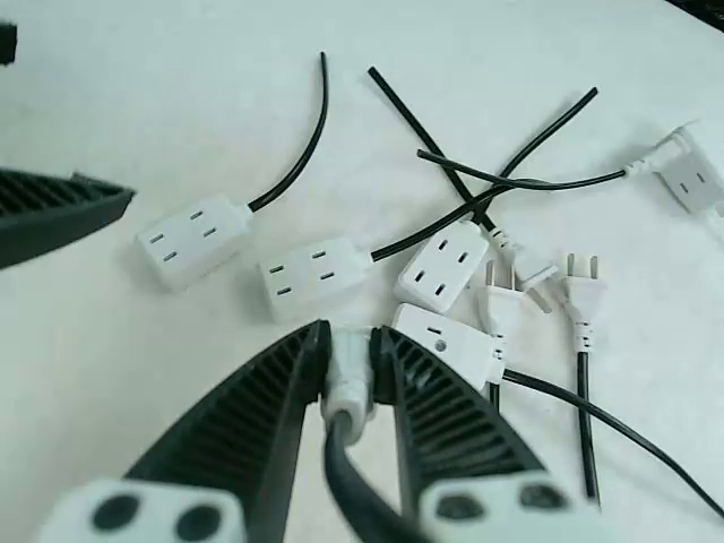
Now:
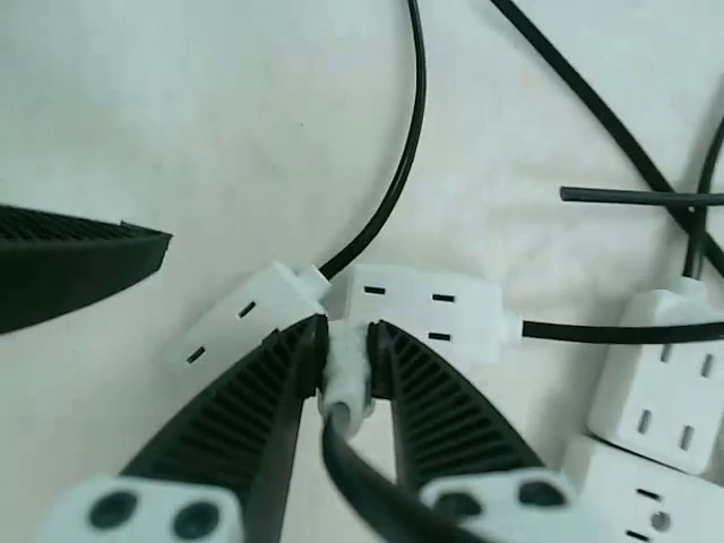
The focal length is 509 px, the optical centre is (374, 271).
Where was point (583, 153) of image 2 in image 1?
[419, 162]
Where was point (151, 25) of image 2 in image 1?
[153, 57]
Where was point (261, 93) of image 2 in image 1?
[222, 104]
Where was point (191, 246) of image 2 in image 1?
[159, 186]
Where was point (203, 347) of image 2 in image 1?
[162, 232]
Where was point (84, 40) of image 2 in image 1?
[103, 58]
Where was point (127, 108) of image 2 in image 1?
[127, 100]
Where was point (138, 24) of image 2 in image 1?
[144, 55]
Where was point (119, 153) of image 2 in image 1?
[116, 125]
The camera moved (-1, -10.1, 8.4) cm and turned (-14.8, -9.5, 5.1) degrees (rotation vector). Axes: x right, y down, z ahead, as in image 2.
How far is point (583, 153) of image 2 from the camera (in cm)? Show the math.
Same point in image 1: (419, 162)
Lens distortion: small
Corrected for the turn = (419, 162) rotated by (14.8, 9.5, -5.1) degrees = (498, -1)
Disparity in y = -1 - 153 = -154 px
Pixels from centre = -1 - 271 = -272 px
Depth = (focal length * move down - pixels from centre * move ahead) / disparity = (509 * (-10.1) - (-272) * 8.4) / (-154) = (-5140.9 - (-2284.8)) / (-154) = -2856.1 / (-154) = 18.5 cm
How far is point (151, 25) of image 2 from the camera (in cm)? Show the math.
Same point in image 1: (153, 57)
Lens distortion: small
Corrected for the turn = (153, 57) rotated by (14.8, 9.5, -5.1) degrees = (198, -80)
Disparity in y = -80 - 25 = -105 px
Pixels from centre = -80 - 271 = -351 px
Depth = (focal length * move down - pixels from centre * move ahead) / disparity = (509 * (-10.1) - (-351) * 8.4) / (-105) = (-5140.9 - (-2948.4)) / (-105) = -2192.5 / (-105) = 20.9 cm
